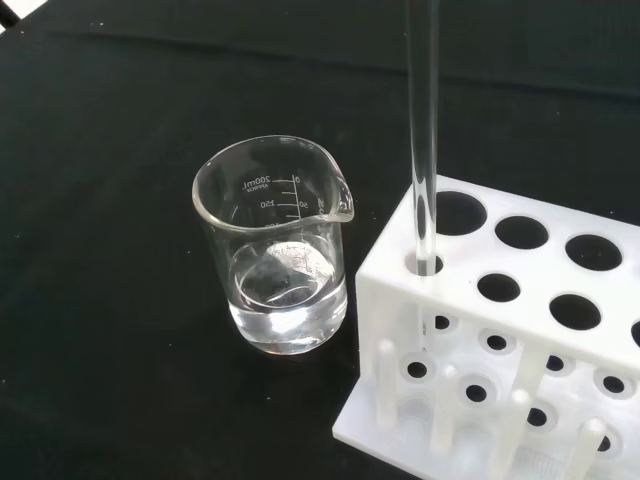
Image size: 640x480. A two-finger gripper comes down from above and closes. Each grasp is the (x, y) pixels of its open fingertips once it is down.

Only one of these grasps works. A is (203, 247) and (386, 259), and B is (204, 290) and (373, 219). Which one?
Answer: B

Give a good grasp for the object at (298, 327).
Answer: [[184, 243], [368, 208]]

